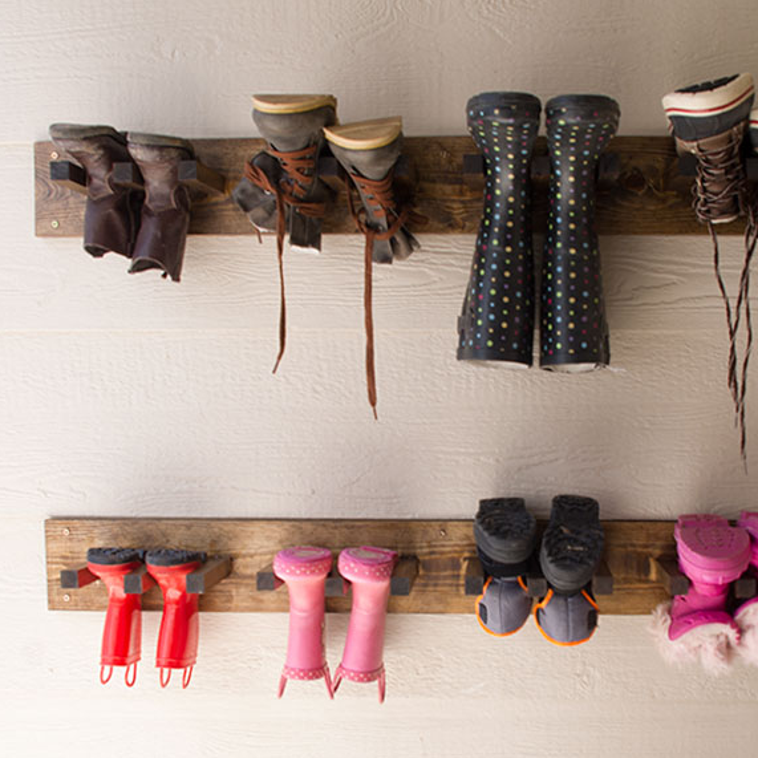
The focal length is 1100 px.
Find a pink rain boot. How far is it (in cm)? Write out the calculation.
Location: (304, 612)
Endpoints: (303, 547), (307, 679)
Size in the image = √((307 - 303)² + (679 - 547)²) = 132 px
Actual size ≈ 19.1 cm
Distance = focal length × actual size / size in the image = 1100 × 19.1 / 132 = 159.2 cm
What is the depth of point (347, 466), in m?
1.685
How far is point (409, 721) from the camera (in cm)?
170.9
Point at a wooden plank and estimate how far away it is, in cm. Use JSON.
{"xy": [458, 197], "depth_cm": 161.5}
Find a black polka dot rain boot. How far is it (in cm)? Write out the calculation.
Location: (575, 236)
Endpoints: (570, 369), (578, 96)
Size in the image = √((578 - 570)² + (369 - 96)²) = 273 px
Actual size ≈ 37.3 cm
Distance = focal length × actual size / size in the image = 1100 × 37.3 / 273 = 150.3 cm
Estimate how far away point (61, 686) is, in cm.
173.2
